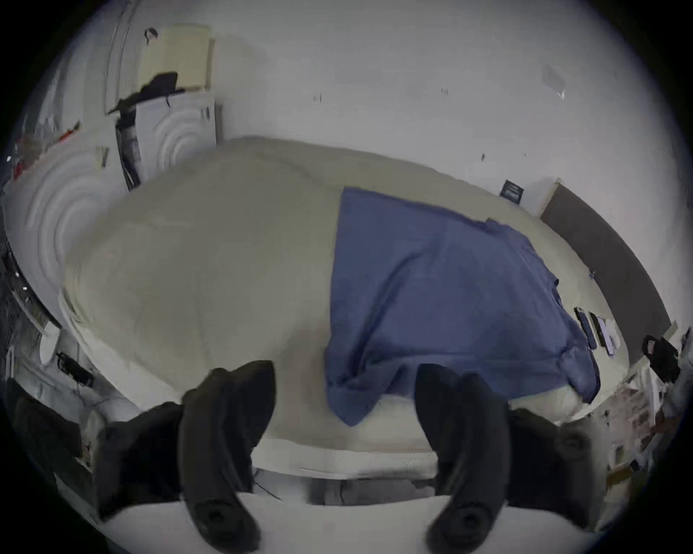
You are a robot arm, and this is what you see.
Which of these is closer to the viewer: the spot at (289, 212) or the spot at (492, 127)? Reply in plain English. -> Looks like the spot at (289, 212).
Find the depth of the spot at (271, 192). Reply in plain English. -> That's 42.5 cm.
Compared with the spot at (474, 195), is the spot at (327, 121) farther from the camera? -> Yes
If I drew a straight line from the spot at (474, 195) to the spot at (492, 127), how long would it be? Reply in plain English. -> ~52.4 cm
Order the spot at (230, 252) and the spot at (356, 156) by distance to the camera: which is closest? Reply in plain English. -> The spot at (230, 252) is closest.
